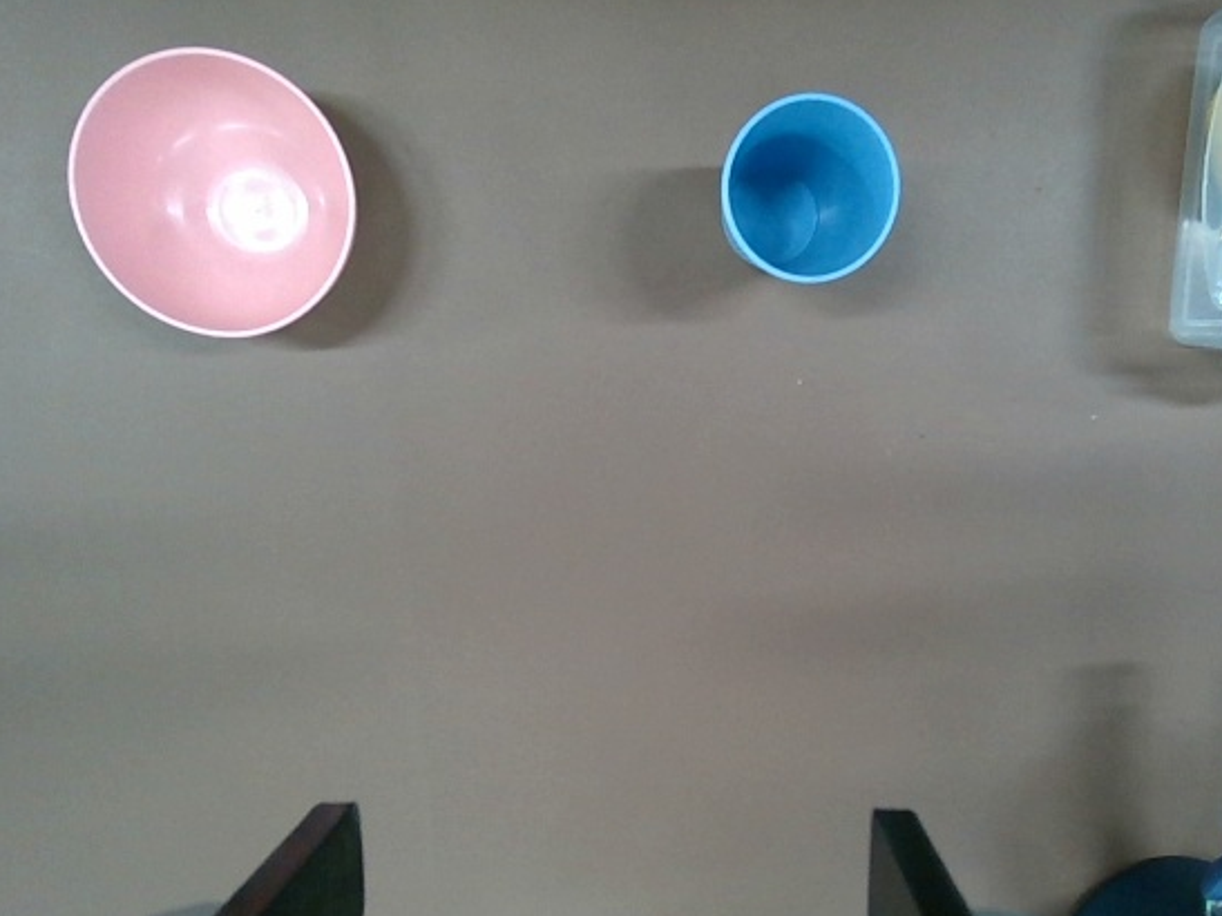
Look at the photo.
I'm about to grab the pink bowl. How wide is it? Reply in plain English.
The estimated width of the pink bowl is 0.136 m.
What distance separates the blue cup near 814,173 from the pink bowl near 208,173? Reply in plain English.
The distance separating the blue cup near 814,173 and the pink bowl near 208,173 is roughly 0.325 m.
